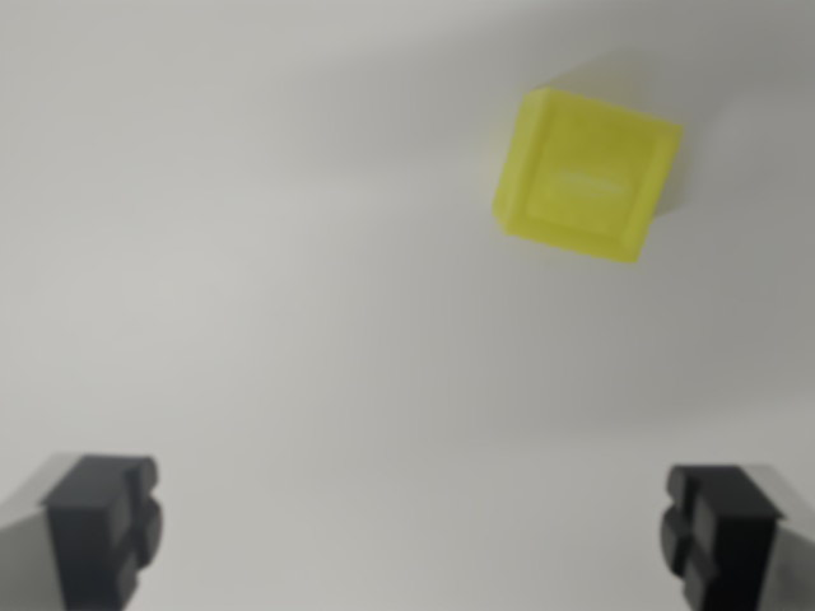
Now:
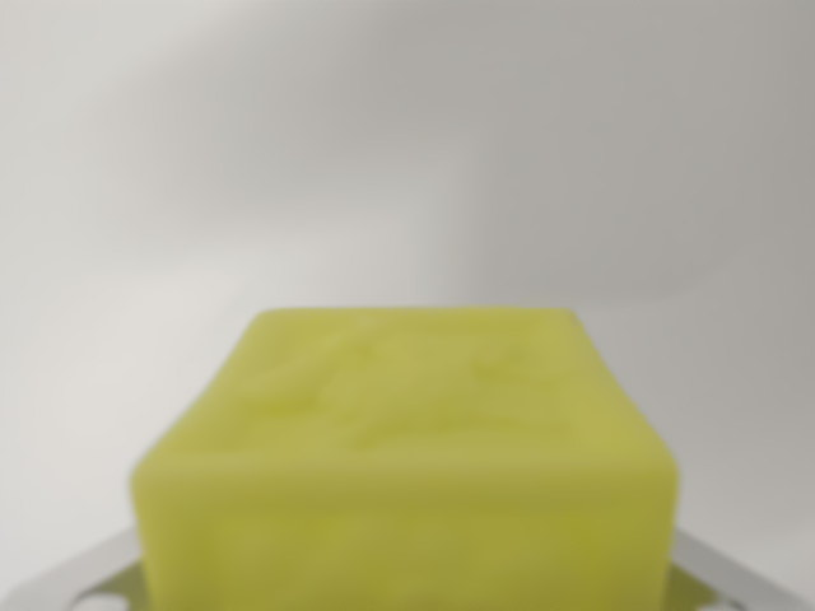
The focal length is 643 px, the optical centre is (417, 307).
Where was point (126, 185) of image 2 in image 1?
[416, 24]
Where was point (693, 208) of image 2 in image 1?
[737, 132]
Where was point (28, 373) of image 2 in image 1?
[310, 128]
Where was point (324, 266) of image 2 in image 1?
[513, 108]
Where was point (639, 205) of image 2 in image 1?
[708, 121]
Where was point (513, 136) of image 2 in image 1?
[649, 58]
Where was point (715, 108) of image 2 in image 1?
[765, 75]
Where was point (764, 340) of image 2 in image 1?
[756, 228]
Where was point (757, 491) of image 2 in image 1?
[726, 329]
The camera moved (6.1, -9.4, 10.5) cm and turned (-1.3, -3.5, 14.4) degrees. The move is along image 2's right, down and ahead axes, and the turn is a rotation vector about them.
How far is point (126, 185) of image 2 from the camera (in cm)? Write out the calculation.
Match in image 1: (416, 24)
Lens distortion: small
Corrected for the turn = (416, 24) rotated by (1.3, 3.5, -14.4) degrees = (382, 11)
Shift in x = 382 − 126 = 256 px
Pixels from centre = 382 − 417 = -35 px
Depth = (focal length × move right − pixels from centre × move ahead) / shift = (643 × 6.1 − (-35) × 10.5) / 256 = (3922.3 − (-367.5)) / 256 = 4289.8 / 256 = 16.8 cm
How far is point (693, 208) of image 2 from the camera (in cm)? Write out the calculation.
Match in image 1: (737, 132)
Lens distortion: small
Corrected for the turn = (737, 132) rotated by (1.3, 3.5, -14.4) degrees = (732, 28)
Shift in y = 28 − 208 = -180 px
Pixels from centre = 28 − 307 = -279 px
Depth = (focal length × move down − pixels from centre × move ahead) / shift = (643 × (-9.4) − (-279) × 10.5) / (-180) = (-6044.2 − (-2929.5)) / (-180) = -3114.7 / (-180) = 17.3 cm
